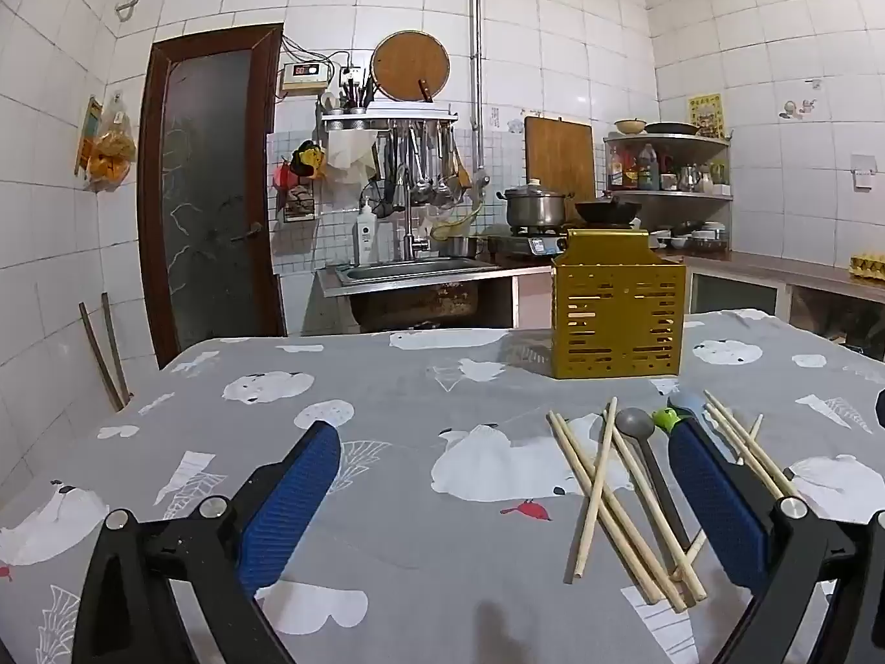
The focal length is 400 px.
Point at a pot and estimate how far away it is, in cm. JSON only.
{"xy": [532, 205], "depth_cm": 153.7}
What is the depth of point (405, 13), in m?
1.454
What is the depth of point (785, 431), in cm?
28.5
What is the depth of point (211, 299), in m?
1.366
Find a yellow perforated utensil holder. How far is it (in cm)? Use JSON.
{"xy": [618, 299], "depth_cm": 42.5}
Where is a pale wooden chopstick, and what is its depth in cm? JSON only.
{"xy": [647, 585], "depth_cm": 16.2}
